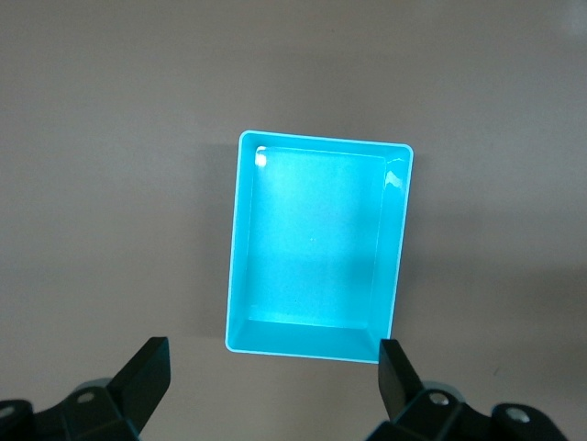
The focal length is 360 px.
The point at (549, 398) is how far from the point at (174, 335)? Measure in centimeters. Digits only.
69.1

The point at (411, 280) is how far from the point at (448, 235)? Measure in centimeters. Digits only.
9.9

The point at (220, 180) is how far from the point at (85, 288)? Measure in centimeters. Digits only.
30.2

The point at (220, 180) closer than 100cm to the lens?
Yes

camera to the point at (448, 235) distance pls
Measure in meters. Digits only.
0.608

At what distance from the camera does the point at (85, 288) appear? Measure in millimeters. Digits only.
610

